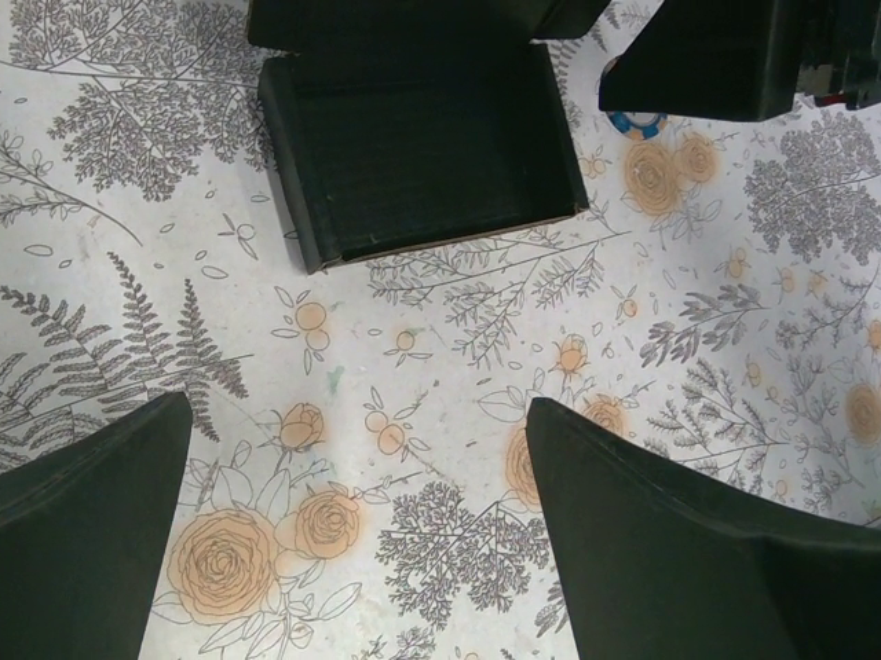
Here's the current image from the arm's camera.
Input: Along the line the hand is pointing, how far ahead of the fingertips does the box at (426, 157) lie? Measure in m.
Output: 0.150
Input: Should the hand be moved left or right to match up with the box?
Output: right
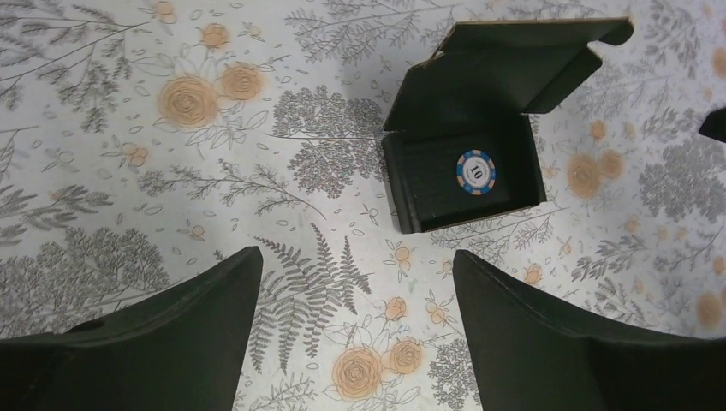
Input: Along the line the hand is pointing, how far ahead of the fingertips does the blue poker chip lie? Measure in m.
Output: 0.157
Input: Should the hand be moved left or right to match up with the blue poker chip?
Output: right
